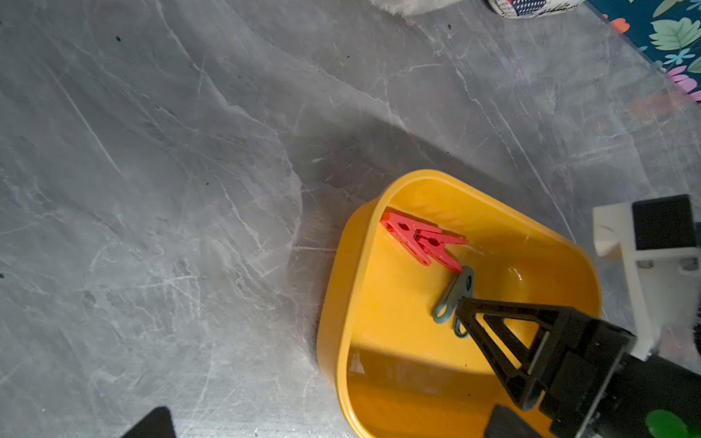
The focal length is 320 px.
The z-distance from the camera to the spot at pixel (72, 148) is 18 centimeters.
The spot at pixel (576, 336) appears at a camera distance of 17 centimeters.
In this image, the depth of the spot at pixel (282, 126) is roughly 24 centimeters.
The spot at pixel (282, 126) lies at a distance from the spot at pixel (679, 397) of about 26 centimeters.
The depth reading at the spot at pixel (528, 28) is 38 centimeters.
